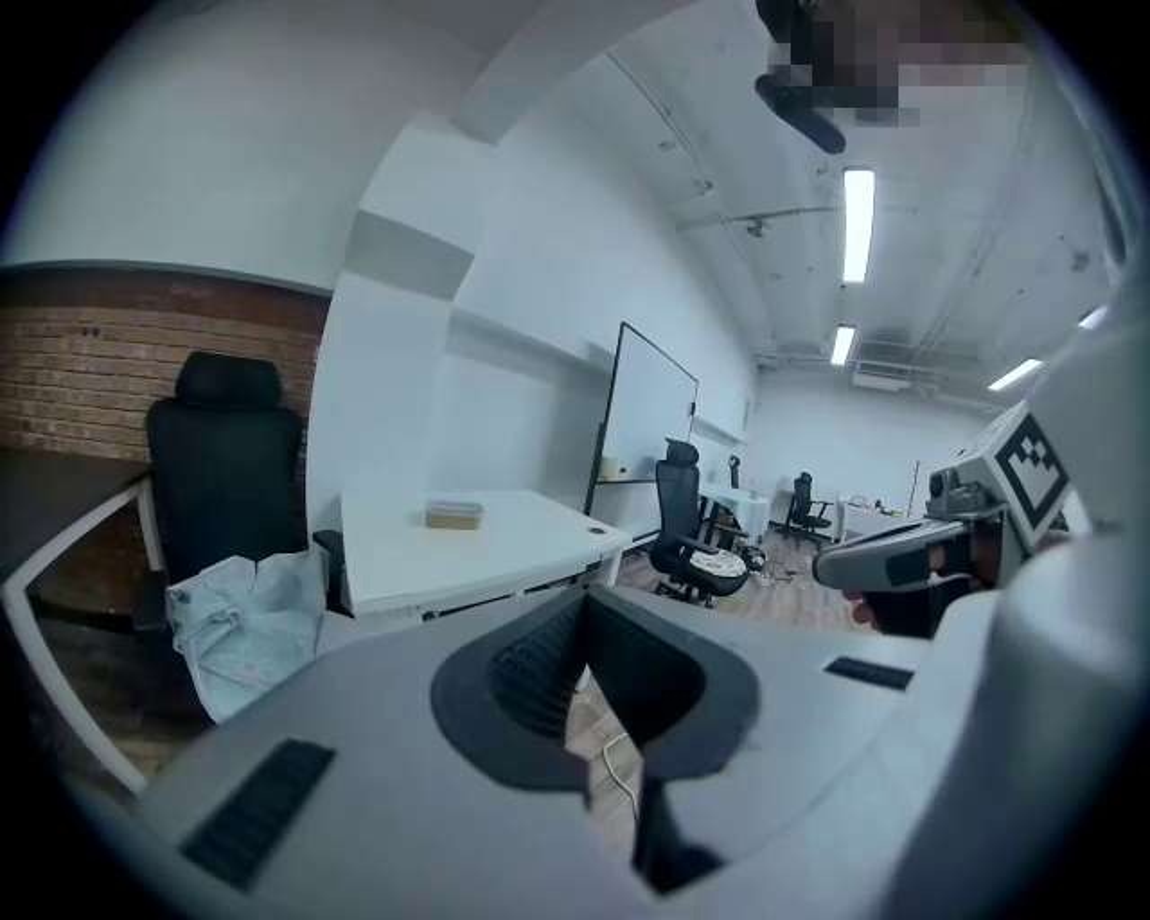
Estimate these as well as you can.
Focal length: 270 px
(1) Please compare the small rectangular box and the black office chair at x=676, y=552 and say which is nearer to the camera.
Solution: the small rectangular box
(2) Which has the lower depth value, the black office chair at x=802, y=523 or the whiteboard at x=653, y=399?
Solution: the whiteboard
